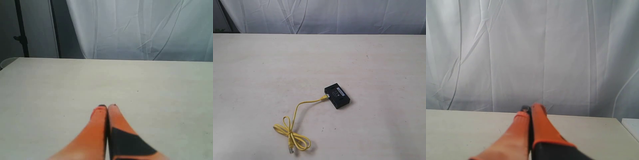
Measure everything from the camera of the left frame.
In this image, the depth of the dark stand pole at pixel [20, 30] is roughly 68 centimetres.
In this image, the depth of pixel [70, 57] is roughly 104 centimetres.
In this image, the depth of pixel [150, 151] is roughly 6 centimetres.
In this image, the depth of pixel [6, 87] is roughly 48 centimetres.
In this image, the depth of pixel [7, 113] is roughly 38 centimetres.
